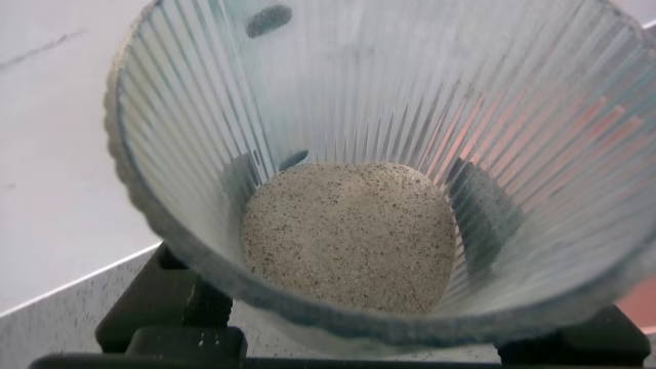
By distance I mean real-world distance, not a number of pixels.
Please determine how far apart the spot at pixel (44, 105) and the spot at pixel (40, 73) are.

Estimated: 0.025 m.

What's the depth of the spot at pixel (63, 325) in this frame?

Around 0.357 m.

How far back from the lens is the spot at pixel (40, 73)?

0.202 m from the camera.

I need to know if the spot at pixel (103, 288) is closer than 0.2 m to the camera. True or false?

False.

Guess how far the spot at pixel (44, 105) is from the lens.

I'd say 0.218 m.

